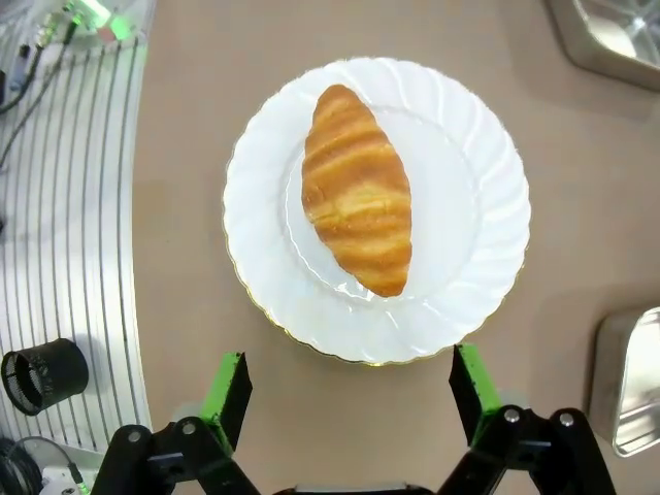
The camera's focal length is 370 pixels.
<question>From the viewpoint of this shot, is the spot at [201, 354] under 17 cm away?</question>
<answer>no</answer>
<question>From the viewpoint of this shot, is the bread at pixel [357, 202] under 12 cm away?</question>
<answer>no</answer>
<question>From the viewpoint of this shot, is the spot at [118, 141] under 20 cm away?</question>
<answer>no</answer>
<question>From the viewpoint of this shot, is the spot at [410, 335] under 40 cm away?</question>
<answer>yes</answer>
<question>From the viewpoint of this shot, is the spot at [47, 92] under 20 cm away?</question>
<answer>no</answer>
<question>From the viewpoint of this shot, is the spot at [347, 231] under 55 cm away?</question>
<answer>yes</answer>
